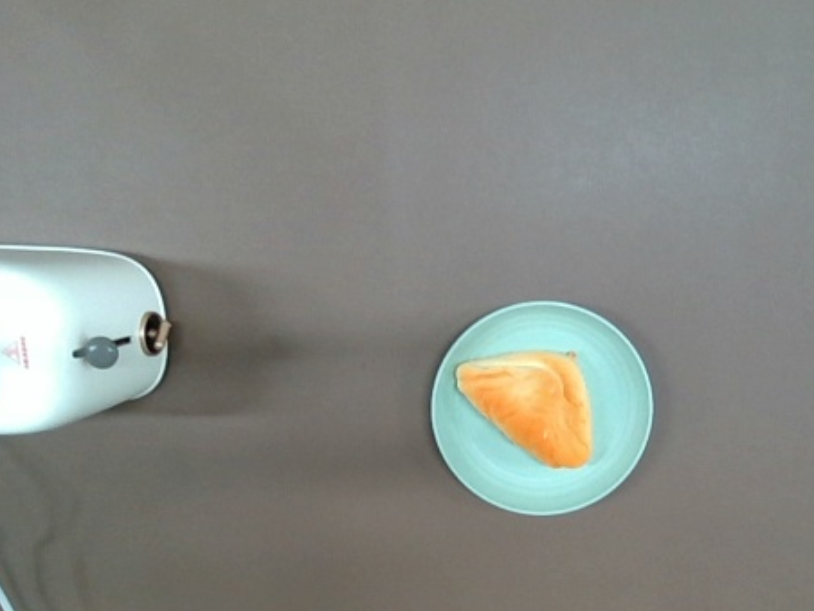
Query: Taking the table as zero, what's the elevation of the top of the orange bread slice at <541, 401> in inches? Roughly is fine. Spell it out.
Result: Two inches.
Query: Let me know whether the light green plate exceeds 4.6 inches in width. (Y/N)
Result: Y.
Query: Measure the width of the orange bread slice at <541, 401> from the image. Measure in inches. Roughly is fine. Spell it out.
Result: Four inches.
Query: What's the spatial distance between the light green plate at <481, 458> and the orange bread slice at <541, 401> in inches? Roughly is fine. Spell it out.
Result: Four inches.
